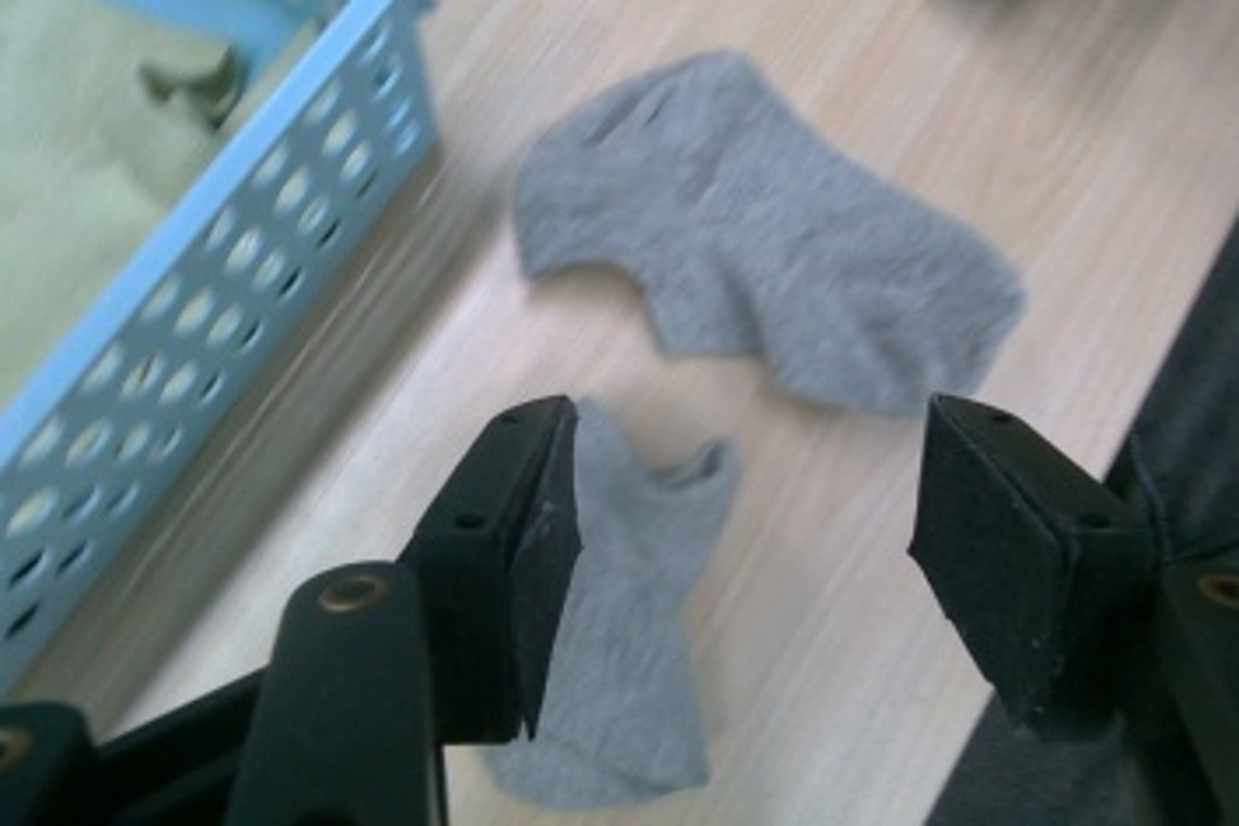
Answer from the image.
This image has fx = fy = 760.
Q1. In the photo, is the blue basket located at (50,491) further right or further left than the grey sock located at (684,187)? Format: JSON
A1. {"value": "left"}

Q2. Assess: is the grey sock narrow enough for a finger spread of 0.2 m? Format: JSON
A2. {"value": true}

Q3. Is the grey sock a place that the blue basket located at (50,491) reaches by moving closer to the camera or farther from the camera? Format: JSON
A3. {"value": "farther"}

Q4. When the grey sock is moved to the blue basket located at (50,491), is the motion up or down in the image? Format: JSON
A4. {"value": "down"}

